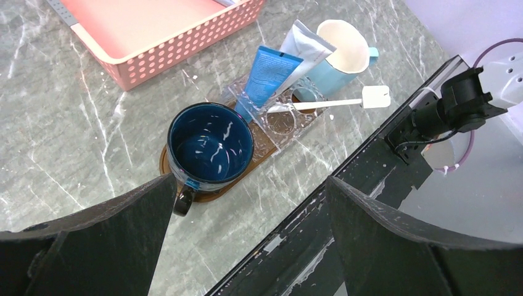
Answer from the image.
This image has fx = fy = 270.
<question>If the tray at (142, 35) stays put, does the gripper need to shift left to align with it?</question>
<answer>Yes</answer>
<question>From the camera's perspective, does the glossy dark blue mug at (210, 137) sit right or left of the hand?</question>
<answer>left</answer>
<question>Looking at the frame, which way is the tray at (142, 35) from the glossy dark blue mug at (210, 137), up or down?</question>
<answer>up</answer>
